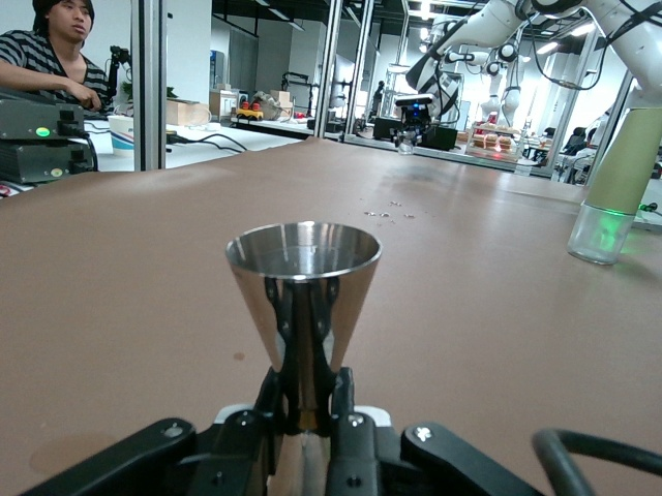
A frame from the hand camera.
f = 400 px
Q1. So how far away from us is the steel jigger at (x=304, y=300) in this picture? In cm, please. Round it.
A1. 10

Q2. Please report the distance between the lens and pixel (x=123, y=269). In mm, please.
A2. 376

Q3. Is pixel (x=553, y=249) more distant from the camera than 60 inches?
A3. no

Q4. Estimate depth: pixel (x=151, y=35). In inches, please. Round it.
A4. 25

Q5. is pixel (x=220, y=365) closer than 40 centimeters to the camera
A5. yes

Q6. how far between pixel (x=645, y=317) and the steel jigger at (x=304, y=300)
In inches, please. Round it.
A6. 20

